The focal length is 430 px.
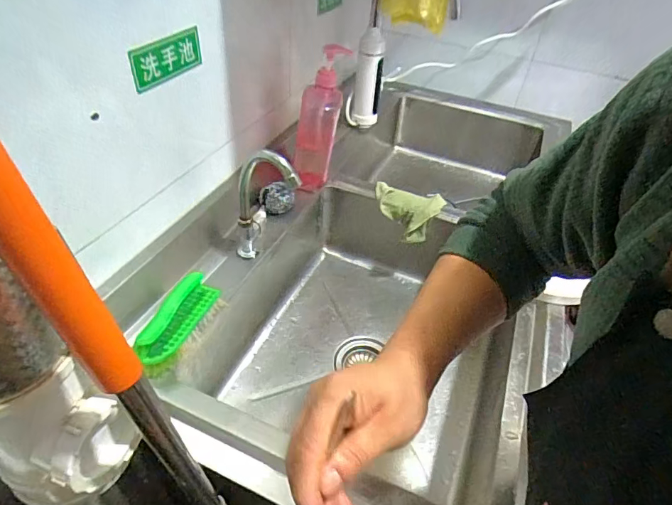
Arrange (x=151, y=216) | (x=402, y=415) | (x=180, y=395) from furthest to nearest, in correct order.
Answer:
(x=151, y=216) → (x=180, y=395) → (x=402, y=415)

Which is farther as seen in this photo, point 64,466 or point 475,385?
point 475,385

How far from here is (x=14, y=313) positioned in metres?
0.282

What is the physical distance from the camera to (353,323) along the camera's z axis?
86.3cm

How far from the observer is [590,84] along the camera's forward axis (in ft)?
3.932

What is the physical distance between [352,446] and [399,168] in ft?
3.723

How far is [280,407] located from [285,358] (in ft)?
0.297

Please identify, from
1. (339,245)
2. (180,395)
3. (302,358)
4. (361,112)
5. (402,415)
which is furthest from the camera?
(361,112)

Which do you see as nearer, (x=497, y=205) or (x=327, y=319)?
(x=497, y=205)

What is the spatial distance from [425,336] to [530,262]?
0.140m

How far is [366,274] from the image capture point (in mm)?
964

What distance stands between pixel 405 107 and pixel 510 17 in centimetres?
36.5

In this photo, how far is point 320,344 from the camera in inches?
32.34

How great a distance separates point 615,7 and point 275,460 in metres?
1.314

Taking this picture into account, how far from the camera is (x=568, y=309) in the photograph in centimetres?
68.5

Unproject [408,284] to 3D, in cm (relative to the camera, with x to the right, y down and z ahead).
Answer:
(15.7, 7.0, 94.0)

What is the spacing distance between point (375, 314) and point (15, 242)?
0.712 metres

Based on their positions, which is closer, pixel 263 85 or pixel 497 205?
pixel 497 205

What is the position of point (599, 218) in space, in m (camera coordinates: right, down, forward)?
(0.170, -0.022, 0.278)

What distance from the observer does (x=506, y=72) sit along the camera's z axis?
1.324 m

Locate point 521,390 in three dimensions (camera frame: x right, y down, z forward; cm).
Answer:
(24.3, 18.1, 56.7)

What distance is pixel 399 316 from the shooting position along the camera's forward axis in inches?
34.21

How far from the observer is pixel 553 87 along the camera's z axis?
1.221 meters
